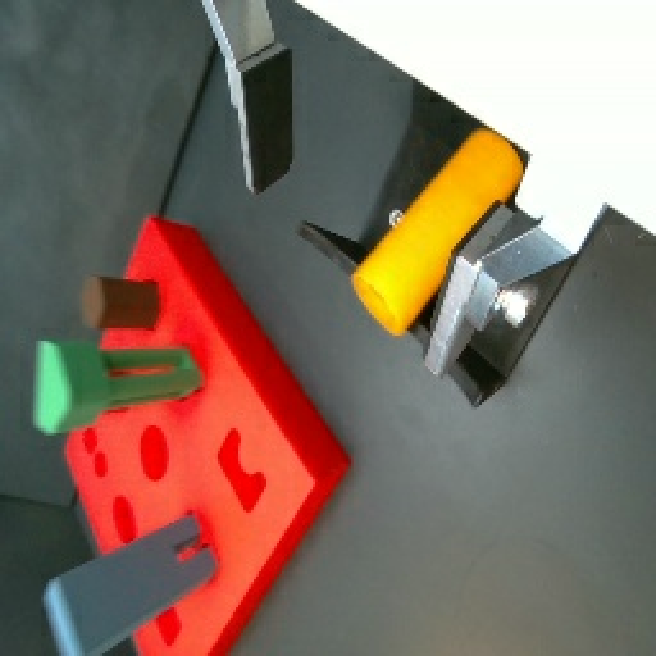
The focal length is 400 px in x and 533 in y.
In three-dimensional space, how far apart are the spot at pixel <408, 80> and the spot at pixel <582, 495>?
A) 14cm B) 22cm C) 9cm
B) 22cm
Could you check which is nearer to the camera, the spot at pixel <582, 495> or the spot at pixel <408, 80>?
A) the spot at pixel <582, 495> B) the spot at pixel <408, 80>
A) the spot at pixel <582, 495>
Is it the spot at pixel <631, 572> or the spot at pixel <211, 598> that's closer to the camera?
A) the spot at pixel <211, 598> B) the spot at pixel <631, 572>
B) the spot at pixel <631, 572>
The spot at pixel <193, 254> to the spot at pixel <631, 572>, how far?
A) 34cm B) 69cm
A) 34cm
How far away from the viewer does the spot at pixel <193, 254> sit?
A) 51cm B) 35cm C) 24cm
B) 35cm
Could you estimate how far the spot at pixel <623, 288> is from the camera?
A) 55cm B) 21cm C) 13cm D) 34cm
B) 21cm
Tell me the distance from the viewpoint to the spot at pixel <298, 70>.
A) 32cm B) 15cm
A) 32cm
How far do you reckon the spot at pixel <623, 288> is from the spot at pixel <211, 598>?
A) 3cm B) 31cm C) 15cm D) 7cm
B) 31cm
